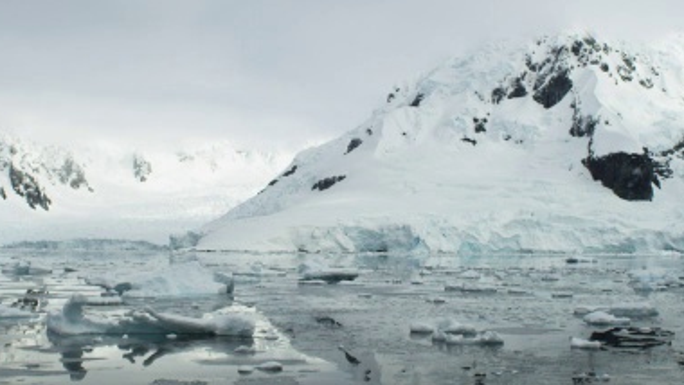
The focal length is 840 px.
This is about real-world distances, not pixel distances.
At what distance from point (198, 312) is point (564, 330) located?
28.5 ft

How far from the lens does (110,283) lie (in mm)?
27295

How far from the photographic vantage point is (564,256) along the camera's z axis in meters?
69.2

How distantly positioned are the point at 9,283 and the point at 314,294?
12126mm

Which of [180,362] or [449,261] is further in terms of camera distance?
[449,261]

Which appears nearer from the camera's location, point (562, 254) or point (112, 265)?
point (112, 265)

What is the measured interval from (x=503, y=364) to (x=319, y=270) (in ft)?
72.9

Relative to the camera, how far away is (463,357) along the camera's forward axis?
14.0m

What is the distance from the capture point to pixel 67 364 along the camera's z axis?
12456mm

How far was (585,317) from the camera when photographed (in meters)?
19.6

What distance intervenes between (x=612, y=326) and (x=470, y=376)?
26.0 ft

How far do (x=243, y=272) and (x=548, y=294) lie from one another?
17778 millimetres

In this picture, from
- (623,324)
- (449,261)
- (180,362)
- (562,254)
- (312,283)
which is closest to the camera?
(180,362)

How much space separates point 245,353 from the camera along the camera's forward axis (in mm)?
13931

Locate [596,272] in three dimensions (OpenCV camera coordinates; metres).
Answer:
(13.39, 4.22, 44.42)

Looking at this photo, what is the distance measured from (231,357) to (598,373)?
18.6 feet

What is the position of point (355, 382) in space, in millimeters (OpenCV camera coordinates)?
(180, 2594, 11459)

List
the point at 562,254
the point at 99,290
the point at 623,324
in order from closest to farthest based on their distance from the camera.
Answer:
1. the point at 623,324
2. the point at 99,290
3. the point at 562,254

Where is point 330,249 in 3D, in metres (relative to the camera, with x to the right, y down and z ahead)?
(-1.07, 5.11, 75.11)

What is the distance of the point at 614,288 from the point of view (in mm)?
31476

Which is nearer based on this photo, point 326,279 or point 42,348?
point 42,348

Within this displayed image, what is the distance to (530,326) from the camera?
18565 millimetres

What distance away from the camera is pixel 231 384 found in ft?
36.5
